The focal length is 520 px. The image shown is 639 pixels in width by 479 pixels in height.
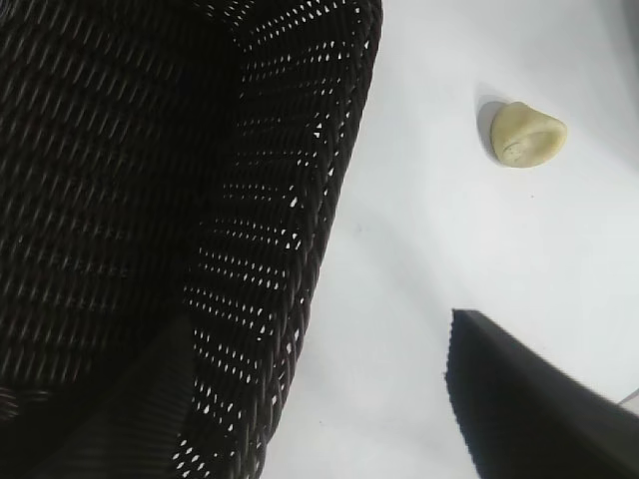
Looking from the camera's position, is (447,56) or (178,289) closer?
(178,289)

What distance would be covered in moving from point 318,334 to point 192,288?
119mm

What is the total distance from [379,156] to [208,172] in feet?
0.49

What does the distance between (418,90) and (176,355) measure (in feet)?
1.18

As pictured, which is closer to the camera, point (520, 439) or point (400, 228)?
point (520, 439)

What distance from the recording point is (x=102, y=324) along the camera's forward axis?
0.28 meters

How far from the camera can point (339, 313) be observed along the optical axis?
0.39 metres

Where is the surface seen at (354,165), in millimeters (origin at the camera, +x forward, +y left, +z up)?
(396, -22, 47)

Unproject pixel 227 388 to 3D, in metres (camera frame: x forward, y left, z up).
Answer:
(0.245, 0.047, -0.077)

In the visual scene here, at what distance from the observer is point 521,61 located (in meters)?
0.49

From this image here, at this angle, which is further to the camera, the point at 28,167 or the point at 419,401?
the point at 419,401

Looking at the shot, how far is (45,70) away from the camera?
267 mm

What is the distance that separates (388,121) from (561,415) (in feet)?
1.16

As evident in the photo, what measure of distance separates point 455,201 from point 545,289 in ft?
0.53

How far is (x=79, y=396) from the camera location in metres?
0.08

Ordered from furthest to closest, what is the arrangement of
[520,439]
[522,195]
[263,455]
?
[522,195], [263,455], [520,439]

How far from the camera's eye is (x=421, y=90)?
1.401ft

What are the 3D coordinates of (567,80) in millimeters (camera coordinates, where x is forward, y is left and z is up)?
(532, -248, 150)

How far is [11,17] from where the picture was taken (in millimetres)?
259

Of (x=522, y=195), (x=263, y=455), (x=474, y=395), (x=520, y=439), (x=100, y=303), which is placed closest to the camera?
(x=520, y=439)

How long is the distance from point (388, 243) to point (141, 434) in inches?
13.18

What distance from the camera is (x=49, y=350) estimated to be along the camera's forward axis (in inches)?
10.71

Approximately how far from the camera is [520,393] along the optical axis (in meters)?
0.09
